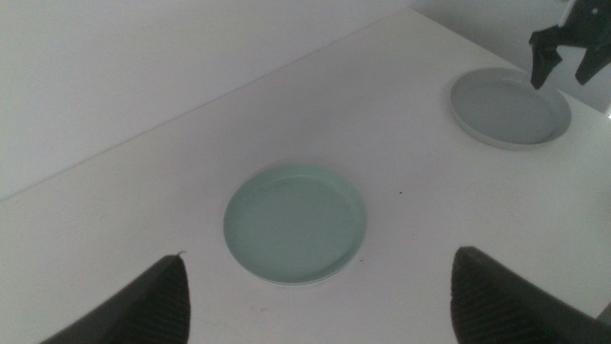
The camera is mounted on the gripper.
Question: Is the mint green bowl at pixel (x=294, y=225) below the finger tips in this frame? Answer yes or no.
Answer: No.

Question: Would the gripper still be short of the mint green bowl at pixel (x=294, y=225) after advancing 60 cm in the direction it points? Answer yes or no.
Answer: No

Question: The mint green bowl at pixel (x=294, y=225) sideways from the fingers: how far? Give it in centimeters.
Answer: Something like 1.8 cm left.

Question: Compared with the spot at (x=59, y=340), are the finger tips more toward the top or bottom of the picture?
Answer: The finger tips are nearer the top of the picture than the spot at (x=59, y=340).

